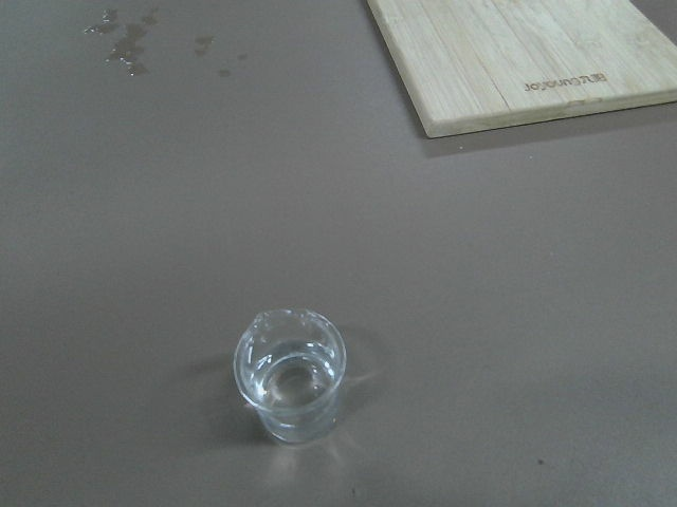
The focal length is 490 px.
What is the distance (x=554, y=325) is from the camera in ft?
0.95

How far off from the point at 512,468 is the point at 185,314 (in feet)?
0.66

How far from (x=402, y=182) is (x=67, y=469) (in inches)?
10.58

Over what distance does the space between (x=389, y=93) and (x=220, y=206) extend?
6.98 inches

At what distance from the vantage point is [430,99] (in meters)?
0.39

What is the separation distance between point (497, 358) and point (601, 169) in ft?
0.59

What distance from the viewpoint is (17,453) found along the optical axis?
0.25 metres

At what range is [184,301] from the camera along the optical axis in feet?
0.99

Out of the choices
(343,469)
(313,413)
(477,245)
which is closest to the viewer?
(313,413)

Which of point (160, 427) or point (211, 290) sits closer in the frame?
point (160, 427)

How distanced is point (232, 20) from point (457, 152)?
0.27 meters

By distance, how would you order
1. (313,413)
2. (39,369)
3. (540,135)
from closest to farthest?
1. (313,413)
2. (39,369)
3. (540,135)

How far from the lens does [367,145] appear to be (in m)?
0.38

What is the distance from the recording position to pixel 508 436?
0.26 m

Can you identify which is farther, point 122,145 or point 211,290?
point 122,145

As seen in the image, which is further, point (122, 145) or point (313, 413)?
point (122, 145)

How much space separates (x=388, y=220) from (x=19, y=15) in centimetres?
45.1

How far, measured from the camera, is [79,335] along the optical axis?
0.29 metres

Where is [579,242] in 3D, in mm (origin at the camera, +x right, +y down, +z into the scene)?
(159, -6, 325)

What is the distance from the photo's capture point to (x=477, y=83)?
0.39m

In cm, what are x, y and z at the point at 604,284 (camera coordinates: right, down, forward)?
(16.6, 2.1, 30.6)

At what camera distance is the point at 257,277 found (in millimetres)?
313

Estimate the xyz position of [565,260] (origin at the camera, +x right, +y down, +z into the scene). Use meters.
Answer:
(0.146, 0.006, 0.317)
